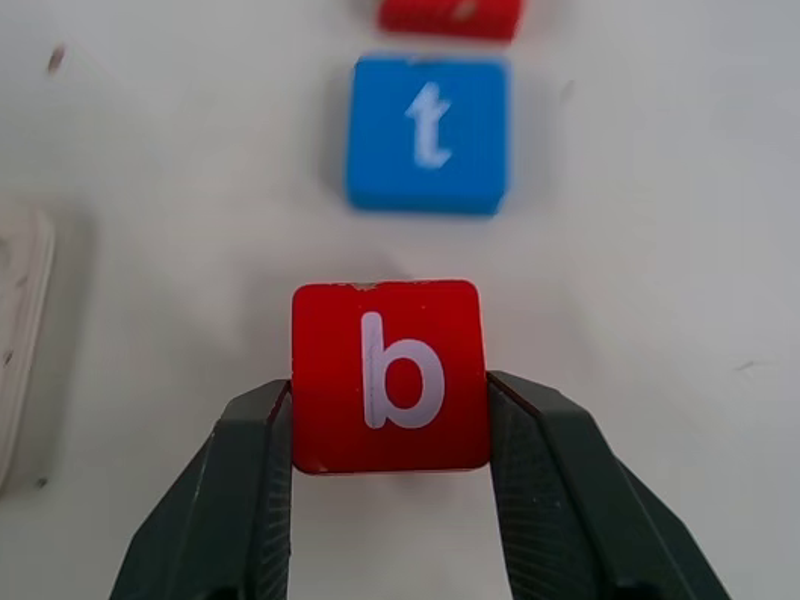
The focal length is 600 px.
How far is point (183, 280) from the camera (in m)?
0.131
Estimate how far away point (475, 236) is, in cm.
13.4
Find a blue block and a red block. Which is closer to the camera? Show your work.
Blue block: pixel (428, 120), depth ≈ 12.6 cm
Red block: pixel (387, 354), depth ≈ 9.9 cm
Comparison: 9.9 < 12.6
Answer: red block
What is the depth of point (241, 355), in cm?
12.8
